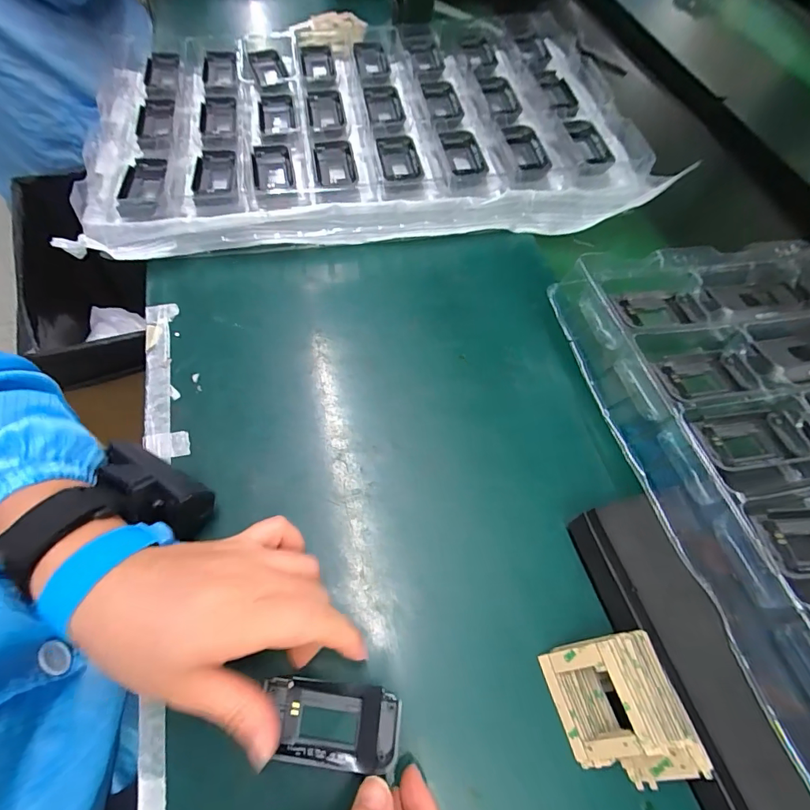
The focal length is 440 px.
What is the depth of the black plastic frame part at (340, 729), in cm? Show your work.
Opposite edges: (264, 689), (401, 705)
True span ≈ 7.4 cm
Span in pixels = √((401 - 264)² + (705 - 689)²) = 138 px
Depth = focal length · true span / span in pixels = 440 · 7.4 / 138 = 23.6 cm
